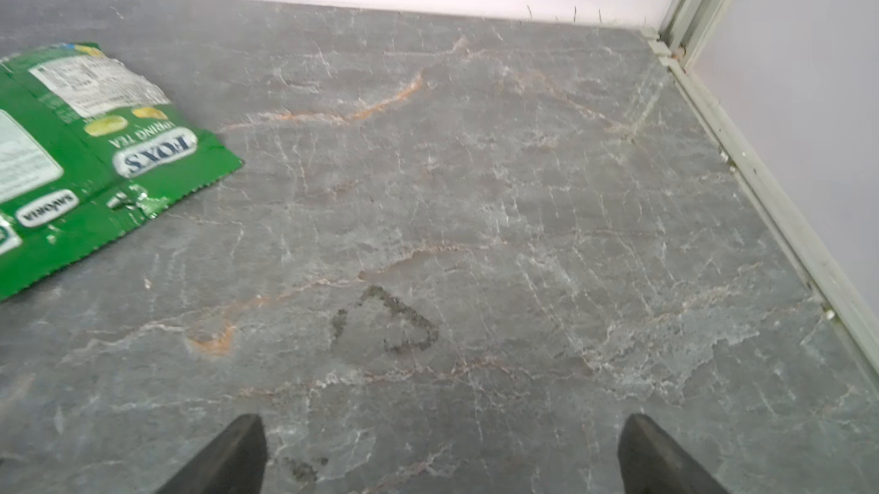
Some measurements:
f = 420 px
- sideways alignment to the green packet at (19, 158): 20.0 cm to the left.
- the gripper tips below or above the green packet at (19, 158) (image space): Below.
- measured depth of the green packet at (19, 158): 20.0 cm.
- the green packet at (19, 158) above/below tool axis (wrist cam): 1.4 cm up.
